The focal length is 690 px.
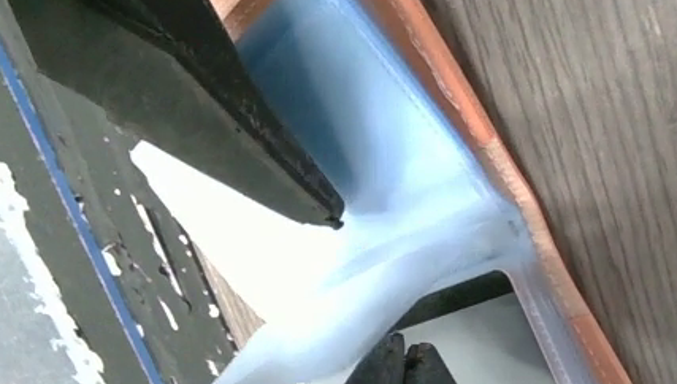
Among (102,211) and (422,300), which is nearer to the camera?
(422,300)

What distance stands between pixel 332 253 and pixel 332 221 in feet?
0.055

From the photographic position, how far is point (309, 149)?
0.535ft

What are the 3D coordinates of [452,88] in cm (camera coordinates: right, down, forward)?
(2.4, -2.1, 14.2)

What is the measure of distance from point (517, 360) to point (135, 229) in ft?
0.523

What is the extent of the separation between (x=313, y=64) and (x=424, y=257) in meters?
0.049

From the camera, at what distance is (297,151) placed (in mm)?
151

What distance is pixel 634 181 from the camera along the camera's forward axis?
0.423 feet

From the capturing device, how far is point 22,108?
0.274 m

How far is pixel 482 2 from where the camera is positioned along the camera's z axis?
0.139 metres

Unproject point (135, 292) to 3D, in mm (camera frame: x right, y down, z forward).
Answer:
(-78, 40, 274)

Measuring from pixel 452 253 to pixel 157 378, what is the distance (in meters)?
0.180

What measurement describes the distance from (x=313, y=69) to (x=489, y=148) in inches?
1.63

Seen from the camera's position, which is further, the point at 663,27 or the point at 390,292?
the point at 390,292

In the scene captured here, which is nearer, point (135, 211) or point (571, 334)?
point (571, 334)

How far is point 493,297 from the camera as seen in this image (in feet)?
0.478

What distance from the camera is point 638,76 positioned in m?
0.123

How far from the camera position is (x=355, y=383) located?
11.3 cm

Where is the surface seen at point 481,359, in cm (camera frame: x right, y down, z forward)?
(3.3, 3.8, 15.2)

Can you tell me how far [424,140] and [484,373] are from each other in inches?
2.16

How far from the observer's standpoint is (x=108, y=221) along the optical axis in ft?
0.877

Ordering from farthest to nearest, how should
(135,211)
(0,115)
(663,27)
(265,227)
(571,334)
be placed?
(0,115), (135,211), (265,227), (571,334), (663,27)

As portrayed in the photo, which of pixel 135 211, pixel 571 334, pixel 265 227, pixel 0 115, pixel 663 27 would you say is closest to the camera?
pixel 663 27
